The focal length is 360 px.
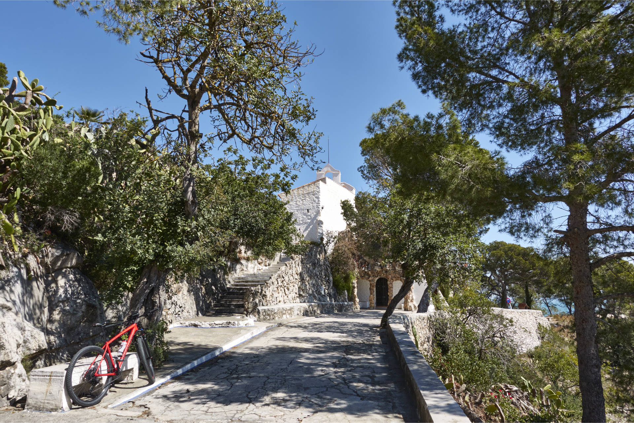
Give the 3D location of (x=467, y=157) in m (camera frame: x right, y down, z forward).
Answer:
(2.79, -1.01, 6.63)

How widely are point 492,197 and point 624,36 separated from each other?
10.3 feet

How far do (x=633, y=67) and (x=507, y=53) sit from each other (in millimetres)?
2249

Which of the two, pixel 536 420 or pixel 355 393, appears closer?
pixel 355 393

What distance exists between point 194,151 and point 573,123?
7197 millimetres

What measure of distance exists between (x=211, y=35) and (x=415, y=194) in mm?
5409

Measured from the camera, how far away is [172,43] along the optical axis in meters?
7.47

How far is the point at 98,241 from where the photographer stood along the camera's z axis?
6055 mm

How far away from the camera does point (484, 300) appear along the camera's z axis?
492 inches

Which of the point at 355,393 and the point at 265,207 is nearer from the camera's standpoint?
the point at 355,393

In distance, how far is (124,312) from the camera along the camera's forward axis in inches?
309

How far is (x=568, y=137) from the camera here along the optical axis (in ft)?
22.3

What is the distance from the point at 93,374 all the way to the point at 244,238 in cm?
688

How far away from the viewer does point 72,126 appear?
6191mm

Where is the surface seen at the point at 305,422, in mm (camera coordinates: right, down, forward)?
(-119, 2270, 3834)

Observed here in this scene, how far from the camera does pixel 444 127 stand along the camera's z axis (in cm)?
760

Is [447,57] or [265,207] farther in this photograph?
[265,207]

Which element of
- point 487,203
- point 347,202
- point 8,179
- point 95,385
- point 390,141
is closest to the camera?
point 95,385

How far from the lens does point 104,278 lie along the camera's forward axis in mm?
6863

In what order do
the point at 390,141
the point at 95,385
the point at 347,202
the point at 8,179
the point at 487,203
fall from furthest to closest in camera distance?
1. the point at 347,202
2. the point at 390,141
3. the point at 487,203
4. the point at 8,179
5. the point at 95,385

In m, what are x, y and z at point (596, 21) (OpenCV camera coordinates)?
(4.91, -3.35, 6.27)

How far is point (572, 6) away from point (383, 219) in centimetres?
758

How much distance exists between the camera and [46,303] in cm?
548
